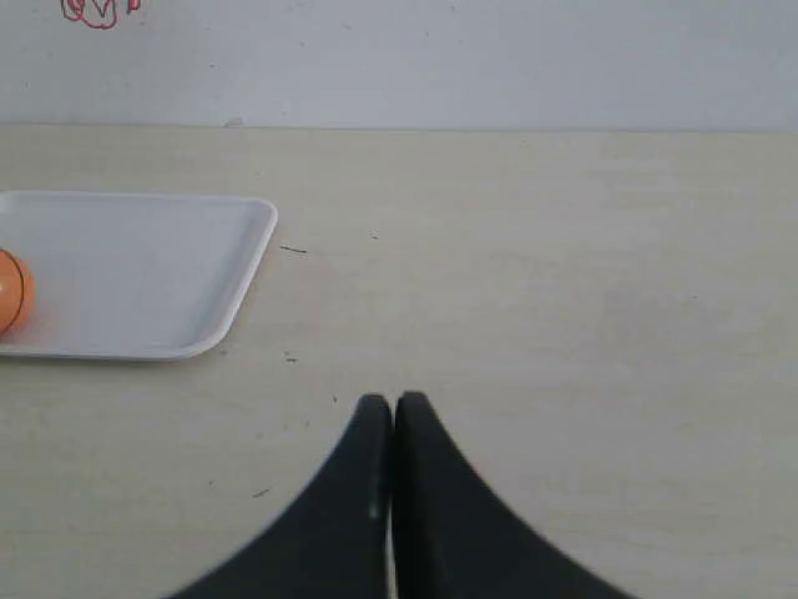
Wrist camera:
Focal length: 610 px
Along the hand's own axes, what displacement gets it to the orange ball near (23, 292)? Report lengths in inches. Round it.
9 in left, then 3 in down, then 11 in forward
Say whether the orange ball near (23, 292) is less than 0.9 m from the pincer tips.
yes
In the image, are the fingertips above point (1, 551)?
yes
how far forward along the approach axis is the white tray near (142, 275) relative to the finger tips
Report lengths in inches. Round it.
about 13 in
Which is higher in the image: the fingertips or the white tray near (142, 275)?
the white tray near (142, 275)
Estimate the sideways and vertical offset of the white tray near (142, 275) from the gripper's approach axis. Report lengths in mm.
183 mm left, then 87 mm down
